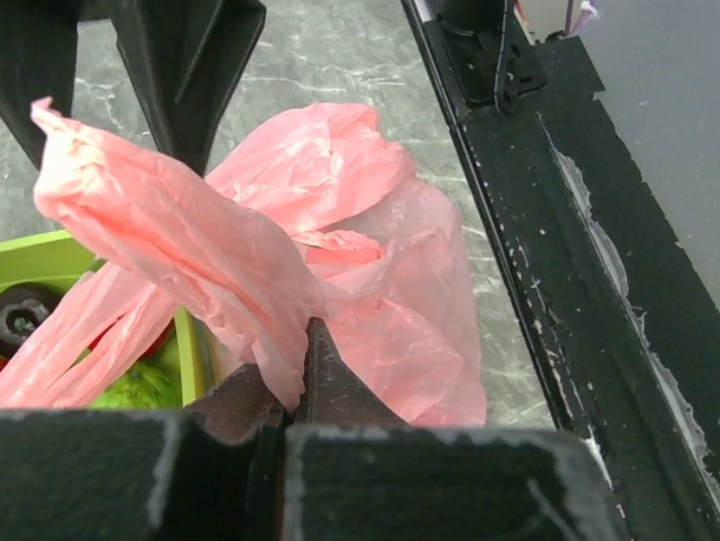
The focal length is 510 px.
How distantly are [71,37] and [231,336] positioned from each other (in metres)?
0.221

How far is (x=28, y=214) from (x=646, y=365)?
1.762 feet

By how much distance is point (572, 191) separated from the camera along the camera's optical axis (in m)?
0.405

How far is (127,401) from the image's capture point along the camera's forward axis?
31.7cm

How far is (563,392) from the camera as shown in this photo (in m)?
0.351

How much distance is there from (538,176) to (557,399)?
0.573ft

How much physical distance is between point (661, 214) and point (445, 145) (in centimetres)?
17.3

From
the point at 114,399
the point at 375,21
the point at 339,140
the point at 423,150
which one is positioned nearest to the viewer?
the point at 339,140

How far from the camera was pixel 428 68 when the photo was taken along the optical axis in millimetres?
482

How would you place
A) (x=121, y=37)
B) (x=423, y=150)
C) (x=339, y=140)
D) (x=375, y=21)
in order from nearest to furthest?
(x=121, y=37) < (x=339, y=140) < (x=423, y=150) < (x=375, y=21)

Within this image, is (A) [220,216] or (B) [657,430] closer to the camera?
(A) [220,216]

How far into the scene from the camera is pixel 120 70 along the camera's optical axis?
534mm

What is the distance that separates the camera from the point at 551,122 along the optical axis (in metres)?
0.432

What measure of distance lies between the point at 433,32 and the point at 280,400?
48.1 cm

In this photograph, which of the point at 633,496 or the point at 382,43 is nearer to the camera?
the point at 633,496

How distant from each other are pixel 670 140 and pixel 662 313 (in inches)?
5.79

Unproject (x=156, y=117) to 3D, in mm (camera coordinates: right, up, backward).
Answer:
(-76, 57, -184)

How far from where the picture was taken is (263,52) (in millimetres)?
516

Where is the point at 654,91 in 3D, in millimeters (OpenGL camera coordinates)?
(243, 148, -434)

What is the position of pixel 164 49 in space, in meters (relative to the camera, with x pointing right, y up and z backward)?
(-0.070, 0.079, -0.177)

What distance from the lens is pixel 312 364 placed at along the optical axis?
0.340ft

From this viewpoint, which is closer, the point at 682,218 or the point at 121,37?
the point at 121,37

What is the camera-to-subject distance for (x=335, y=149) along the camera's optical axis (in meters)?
0.285
